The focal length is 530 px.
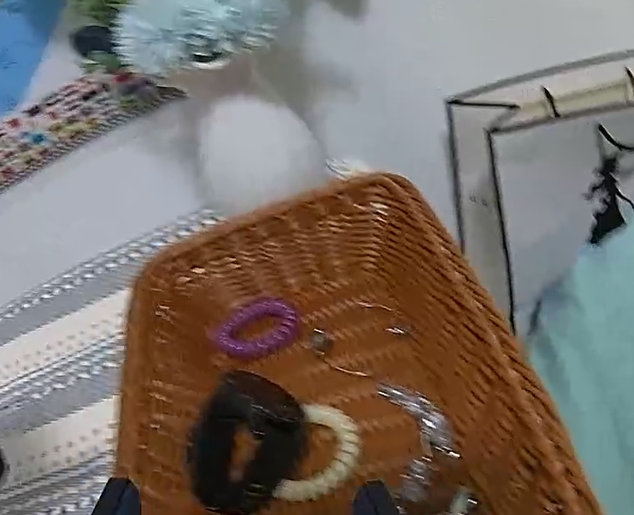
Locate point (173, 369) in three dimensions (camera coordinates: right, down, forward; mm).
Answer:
(-85, 65, 297)

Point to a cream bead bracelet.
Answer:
(329, 452)

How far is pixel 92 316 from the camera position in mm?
438

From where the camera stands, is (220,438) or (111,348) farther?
(111,348)

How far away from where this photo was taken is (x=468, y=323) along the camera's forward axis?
23.6cm

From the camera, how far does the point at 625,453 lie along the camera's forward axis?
8.23 inches

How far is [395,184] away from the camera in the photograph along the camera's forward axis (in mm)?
329

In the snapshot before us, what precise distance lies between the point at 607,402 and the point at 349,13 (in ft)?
1.21

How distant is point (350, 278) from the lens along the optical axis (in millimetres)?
359

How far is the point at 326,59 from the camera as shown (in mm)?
452

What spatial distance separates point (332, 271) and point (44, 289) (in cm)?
31.3

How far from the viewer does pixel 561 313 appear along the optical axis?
266 millimetres

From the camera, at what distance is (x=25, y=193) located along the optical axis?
444 mm

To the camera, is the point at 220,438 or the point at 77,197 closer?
the point at 220,438

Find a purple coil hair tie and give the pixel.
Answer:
(256, 328)

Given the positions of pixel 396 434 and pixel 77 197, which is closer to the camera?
pixel 396 434

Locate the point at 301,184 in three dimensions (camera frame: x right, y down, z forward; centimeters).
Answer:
(-1.1, -5.4, 38.5)

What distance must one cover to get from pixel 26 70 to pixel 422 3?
0.35 meters

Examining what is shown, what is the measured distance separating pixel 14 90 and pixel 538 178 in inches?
18.15
